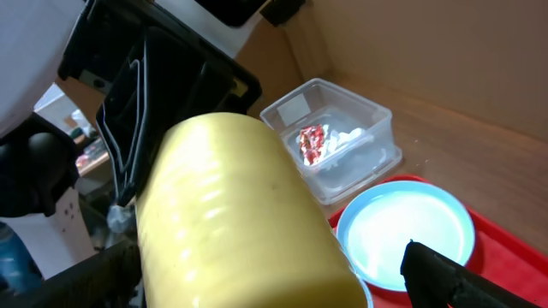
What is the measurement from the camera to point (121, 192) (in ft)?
0.339

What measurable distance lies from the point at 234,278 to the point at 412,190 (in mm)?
455

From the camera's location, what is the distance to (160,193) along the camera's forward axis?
3.61 inches

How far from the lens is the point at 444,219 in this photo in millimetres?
396

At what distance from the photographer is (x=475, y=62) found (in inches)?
17.84

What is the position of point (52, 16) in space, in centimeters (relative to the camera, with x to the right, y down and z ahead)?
(-15.8, -9.9, 19.9)

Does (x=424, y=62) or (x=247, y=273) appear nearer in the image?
(x=247, y=273)

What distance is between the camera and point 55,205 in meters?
0.305

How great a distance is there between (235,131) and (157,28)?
0.069 metres

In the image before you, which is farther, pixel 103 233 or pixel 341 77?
pixel 103 233

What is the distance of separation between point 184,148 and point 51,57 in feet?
0.650

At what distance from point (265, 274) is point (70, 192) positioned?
14.32 inches

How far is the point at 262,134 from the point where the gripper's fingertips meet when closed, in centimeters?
4.5

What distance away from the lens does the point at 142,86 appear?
4.71 inches

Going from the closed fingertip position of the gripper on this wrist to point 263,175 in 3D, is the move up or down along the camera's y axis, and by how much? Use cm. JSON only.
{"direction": "up", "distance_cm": 2.8}

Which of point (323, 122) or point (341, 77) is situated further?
point (341, 77)

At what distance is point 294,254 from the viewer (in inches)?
2.79

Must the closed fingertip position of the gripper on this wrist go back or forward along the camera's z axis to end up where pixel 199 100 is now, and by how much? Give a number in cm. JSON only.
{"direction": "forward", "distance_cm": 3.7}

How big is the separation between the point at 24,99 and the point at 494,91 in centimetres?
62.0

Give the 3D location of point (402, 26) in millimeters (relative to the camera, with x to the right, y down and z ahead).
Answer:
(264, -257, 556)

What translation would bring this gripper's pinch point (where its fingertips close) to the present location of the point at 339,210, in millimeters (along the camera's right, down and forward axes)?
(121, 66, 398)

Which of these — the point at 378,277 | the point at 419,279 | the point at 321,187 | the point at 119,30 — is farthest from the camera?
the point at 321,187

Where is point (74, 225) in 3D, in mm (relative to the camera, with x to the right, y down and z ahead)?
(-247, 91, 346)

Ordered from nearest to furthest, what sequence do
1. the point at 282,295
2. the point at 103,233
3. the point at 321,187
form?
the point at 282,295
the point at 321,187
the point at 103,233

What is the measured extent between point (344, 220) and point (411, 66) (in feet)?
1.233

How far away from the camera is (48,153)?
0.975 feet

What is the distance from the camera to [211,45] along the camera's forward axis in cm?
15.7
